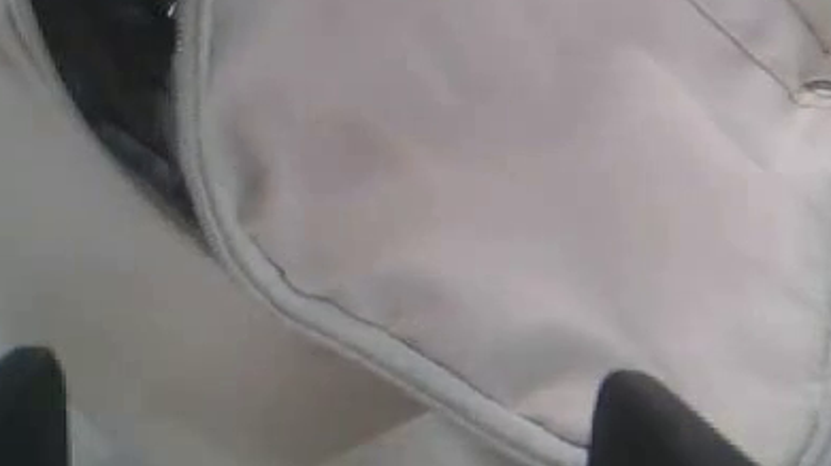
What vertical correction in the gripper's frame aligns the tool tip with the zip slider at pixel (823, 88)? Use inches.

Shift 1.5 inches down.

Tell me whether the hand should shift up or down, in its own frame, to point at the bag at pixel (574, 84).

Move down.

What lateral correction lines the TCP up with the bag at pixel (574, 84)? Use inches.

Probably 3.5 inches to the right.

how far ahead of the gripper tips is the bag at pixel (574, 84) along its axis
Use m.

I'd say 0.263 meters.

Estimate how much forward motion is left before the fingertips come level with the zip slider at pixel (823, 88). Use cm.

Something like 27.1 centimeters.

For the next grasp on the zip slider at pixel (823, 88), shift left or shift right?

Right, that's it.

